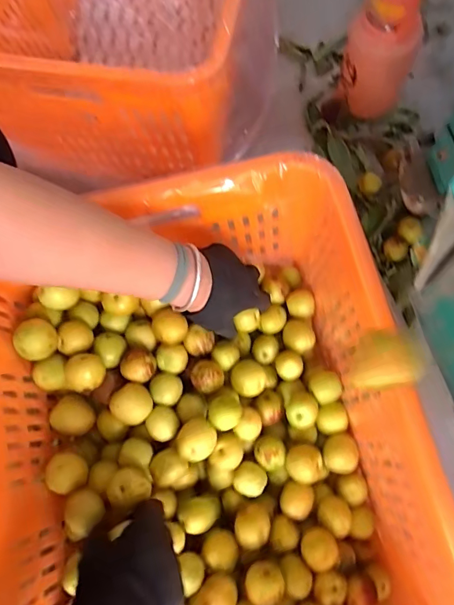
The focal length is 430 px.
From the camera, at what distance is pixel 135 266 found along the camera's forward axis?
13.68 inches

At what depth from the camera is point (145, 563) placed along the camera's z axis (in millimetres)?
341

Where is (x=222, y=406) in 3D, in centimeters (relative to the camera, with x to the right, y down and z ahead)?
(-0.4, 11.1, 45.5)

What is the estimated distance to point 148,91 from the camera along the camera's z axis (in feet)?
1.565

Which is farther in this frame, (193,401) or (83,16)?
(83,16)

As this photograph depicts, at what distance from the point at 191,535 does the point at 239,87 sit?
0.512m

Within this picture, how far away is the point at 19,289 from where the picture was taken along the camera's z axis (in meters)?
0.477

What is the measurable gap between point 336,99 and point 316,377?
0.489 meters

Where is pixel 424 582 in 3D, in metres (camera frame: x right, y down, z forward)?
(0.185, 0.262, 0.384)

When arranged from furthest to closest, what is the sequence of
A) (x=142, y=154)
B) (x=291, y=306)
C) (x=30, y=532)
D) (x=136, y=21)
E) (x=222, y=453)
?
(x=136, y=21)
(x=142, y=154)
(x=291, y=306)
(x=222, y=453)
(x=30, y=532)

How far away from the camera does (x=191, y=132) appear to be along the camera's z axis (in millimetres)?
554

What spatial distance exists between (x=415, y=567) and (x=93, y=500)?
317 millimetres

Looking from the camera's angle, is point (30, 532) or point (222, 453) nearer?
point (30, 532)

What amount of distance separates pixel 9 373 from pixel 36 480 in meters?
0.107

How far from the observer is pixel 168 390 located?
0.475 meters

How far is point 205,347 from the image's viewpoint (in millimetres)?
491

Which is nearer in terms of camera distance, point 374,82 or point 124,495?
point 124,495

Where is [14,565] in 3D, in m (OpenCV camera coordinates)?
(-0.178, 0.221, 0.369)

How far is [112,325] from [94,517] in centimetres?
19.8

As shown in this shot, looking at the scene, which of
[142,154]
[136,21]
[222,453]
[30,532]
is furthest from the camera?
[136,21]

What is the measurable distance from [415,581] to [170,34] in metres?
0.871

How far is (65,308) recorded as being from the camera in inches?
18.52

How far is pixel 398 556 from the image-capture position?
1.373 ft
